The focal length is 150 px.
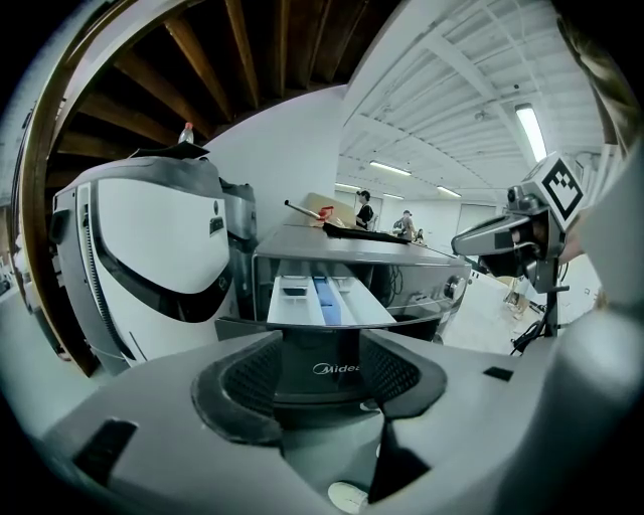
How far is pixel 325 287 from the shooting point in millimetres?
245

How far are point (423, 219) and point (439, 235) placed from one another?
79.7 centimetres

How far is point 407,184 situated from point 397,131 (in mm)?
2630

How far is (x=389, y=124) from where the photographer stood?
184.4 cm

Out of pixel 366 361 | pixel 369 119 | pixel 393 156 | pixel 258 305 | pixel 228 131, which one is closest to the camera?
pixel 366 361

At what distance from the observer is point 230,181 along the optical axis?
48.84 inches

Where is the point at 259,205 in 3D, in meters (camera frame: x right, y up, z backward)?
(-0.634, 0.512, -1.401)

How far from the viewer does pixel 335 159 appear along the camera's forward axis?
4.891 ft

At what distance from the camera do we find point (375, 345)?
76 mm

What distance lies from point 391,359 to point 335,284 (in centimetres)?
19.5

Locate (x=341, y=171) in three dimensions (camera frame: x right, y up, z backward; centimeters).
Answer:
(53.3, 245.8, -399.3)

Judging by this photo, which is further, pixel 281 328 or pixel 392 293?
pixel 392 293

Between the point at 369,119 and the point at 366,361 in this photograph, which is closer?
the point at 366,361

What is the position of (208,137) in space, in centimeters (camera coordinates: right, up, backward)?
(-106.5, 112.1, -99.1)

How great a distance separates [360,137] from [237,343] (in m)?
3.295

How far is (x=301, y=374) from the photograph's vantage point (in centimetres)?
10.5

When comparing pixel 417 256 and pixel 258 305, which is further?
pixel 417 256

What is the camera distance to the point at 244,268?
100.8cm

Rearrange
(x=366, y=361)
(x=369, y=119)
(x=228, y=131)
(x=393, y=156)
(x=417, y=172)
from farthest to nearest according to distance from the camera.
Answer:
(x=417, y=172)
(x=393, y=156)
(x=369, y=119)
(x=228, y=131)
(x=366, y=361)

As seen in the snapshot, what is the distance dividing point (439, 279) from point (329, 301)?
29.2 centimetres

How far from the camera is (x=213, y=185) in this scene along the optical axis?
1.460ft

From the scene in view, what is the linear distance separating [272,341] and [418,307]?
0.339 m

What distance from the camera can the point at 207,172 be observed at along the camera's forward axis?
0.394m
